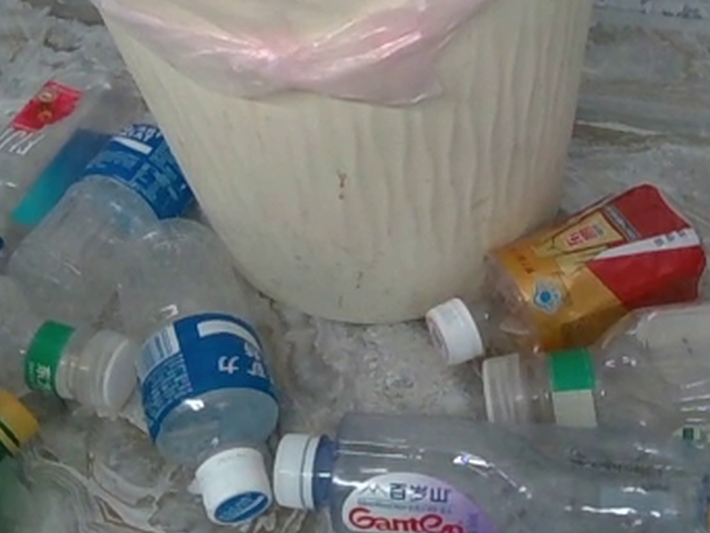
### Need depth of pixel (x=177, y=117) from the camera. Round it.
Looking through the camera, pixel (x=177, y=117) is about 36cm away.

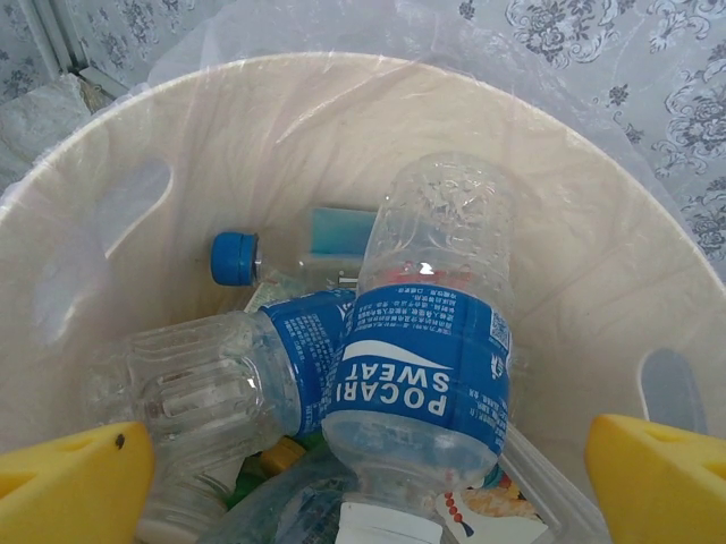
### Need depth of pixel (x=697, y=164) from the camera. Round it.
Looking through the camera, pixel (x=697, y=164) is about 29cm away.

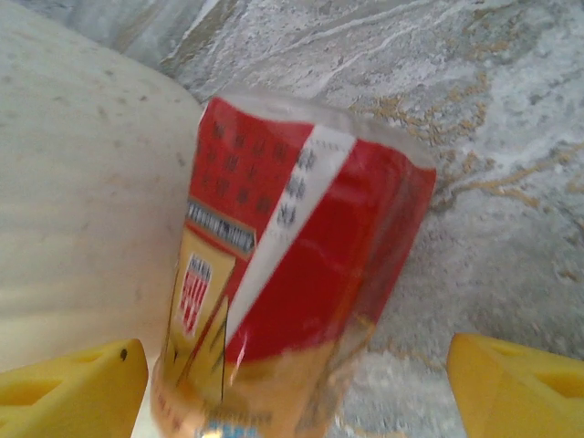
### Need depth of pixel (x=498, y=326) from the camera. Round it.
Looking through the camera, pixel (x=498, y=326) is about 10cm away.

